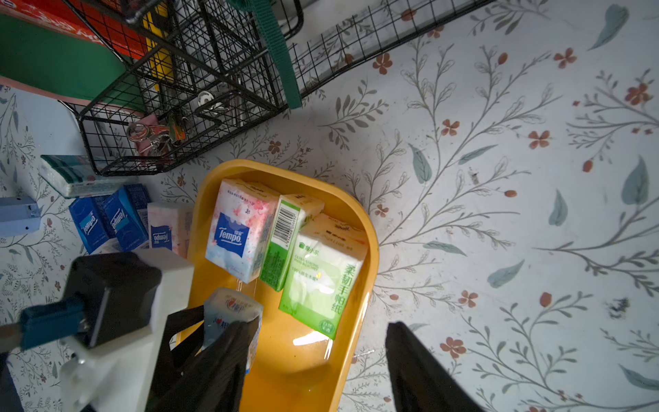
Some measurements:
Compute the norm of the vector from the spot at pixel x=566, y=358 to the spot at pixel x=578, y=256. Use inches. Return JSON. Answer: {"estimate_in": 3.2}
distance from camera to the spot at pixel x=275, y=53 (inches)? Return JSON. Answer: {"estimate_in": 5.7}
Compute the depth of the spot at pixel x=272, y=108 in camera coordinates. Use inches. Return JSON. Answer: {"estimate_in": 9.0}
